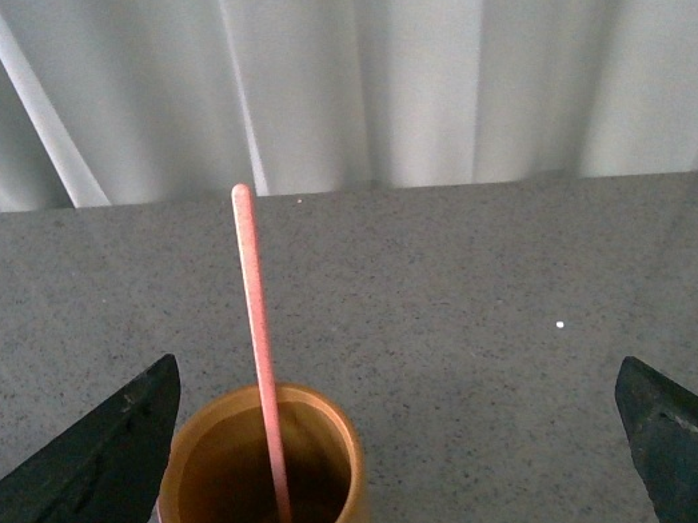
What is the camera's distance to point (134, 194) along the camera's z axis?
558 mm

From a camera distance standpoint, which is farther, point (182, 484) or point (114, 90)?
point (114, 90)

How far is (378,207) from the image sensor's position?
1.725ft

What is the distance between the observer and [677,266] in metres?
0.44

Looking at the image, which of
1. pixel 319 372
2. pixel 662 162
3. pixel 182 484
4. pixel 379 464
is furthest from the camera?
pixel 662 162

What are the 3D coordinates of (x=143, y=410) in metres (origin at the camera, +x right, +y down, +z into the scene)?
(-0.033, 0.024, 0.084)

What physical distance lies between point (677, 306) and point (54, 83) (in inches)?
21.46

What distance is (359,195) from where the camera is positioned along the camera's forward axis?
21.33 inches

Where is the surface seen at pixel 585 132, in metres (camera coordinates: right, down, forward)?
(0.233, -0.127, 0.521)

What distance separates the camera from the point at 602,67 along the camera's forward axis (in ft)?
1.55

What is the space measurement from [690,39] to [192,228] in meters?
0.47

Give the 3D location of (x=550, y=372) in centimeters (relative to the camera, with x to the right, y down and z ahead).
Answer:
(14.3, 7.9, 37.9)

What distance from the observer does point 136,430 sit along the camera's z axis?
3.24 inches

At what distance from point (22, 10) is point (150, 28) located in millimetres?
98

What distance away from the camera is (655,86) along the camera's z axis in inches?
18.49

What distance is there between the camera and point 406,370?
39.0 cm

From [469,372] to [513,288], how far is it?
92 millimetres

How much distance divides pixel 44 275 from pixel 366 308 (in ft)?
1.01

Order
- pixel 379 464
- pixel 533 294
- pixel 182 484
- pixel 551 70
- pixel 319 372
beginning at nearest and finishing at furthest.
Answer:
pixel 182 484 < pixel 379 464 < pixel 319 372 < pixel 533 294 < pixel 551 70

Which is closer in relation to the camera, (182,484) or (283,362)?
(182,484)

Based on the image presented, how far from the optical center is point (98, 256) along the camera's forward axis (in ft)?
1.67

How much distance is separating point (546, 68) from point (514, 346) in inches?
9.89

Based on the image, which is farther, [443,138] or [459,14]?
[443,138]
